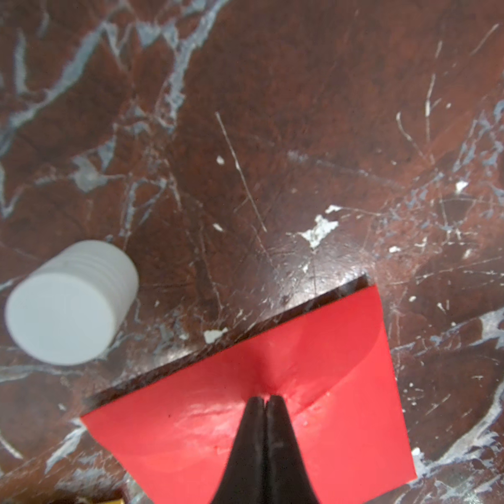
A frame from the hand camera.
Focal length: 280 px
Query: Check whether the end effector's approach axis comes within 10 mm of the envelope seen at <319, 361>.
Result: No.
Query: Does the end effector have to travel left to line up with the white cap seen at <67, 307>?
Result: Yes.
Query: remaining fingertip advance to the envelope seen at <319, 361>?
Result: 0.6 in.
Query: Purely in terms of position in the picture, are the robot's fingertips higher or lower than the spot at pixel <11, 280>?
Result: Lower.
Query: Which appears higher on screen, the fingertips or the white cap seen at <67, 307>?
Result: The white cap seen at <67, 307>.
